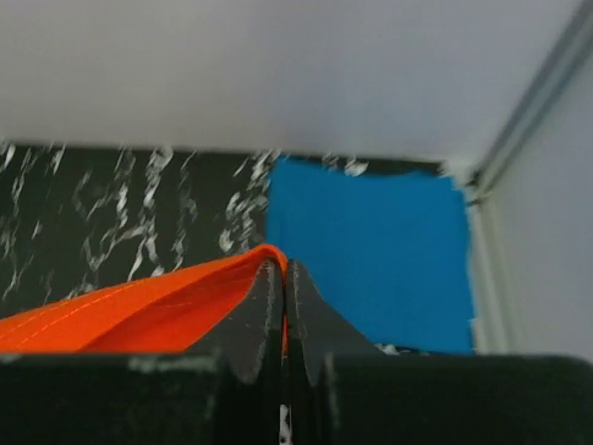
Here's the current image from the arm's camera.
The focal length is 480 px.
The distance between the camera and the surface at (x=479, y=234) comes out to 61 cm.
Of the surface at (x=366, y=42) and the surface at (x=258, y=328), the more distant from the viewpoint is the surface at (x=366, y=42).
The photo places the surface at (x=262, y=31) at a depth of 47 cm.
The surface at (x=520, y=170) is at a depth of 57 cm.
The surface at (x=258, y=207) appears at a camera distance of 59 cm.
The z-distance from the camera to the surface at (x=468, y=259) is 55 cm.
